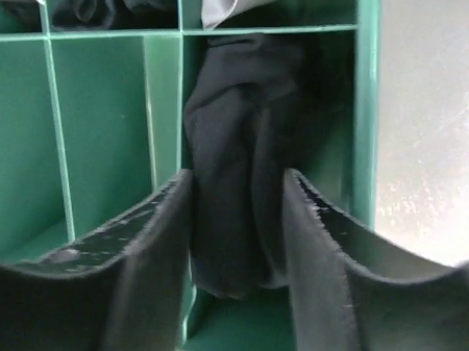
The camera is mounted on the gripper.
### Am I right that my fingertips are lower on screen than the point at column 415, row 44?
yes

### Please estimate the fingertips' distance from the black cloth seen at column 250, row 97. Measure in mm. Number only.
35

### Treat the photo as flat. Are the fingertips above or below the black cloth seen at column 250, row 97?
below

